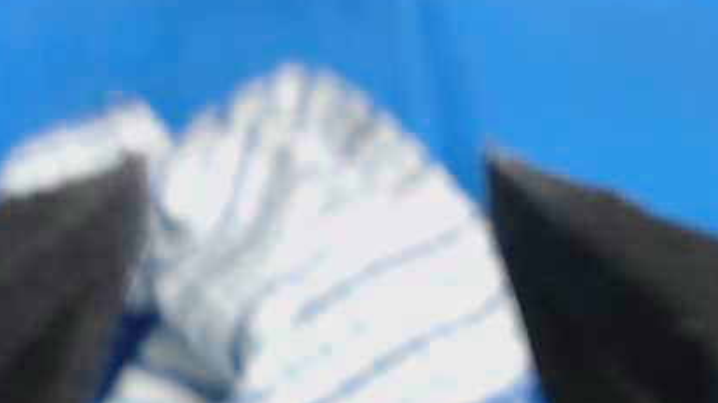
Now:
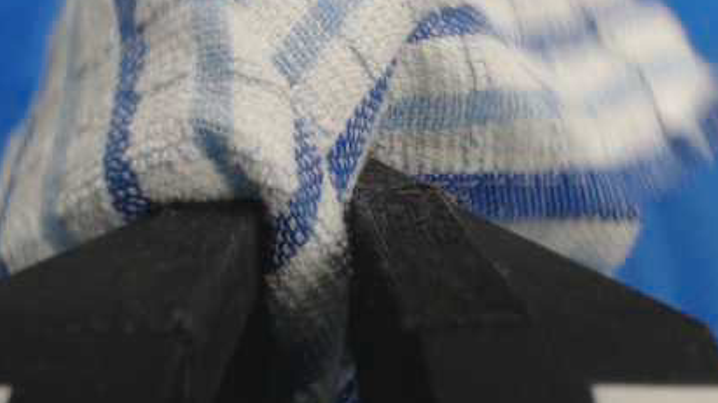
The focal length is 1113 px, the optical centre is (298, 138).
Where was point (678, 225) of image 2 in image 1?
[455, 58]
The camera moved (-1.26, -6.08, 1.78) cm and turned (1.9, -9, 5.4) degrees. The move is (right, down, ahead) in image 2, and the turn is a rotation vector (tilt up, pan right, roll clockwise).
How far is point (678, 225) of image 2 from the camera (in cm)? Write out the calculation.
Same point in image 1: (455, 58)
Lens distortion: small
With the camera's turn undone = (455, 58) rotated by (-1.9, 9, -5.4) degrees = (631, 70)
Parallax in y = 70 − 225 = -155 px
Pixels from centre = 70 − 138 = -68 px
Depth = (focal length × move down − pixels from centre × move ahead) / parallax = (1113 × (-6.08) − (-68) × 1.78) / (-155) = (-6767.04 − (-121.04)) / (-155) = -6646 / (-155) = 42.9 cm
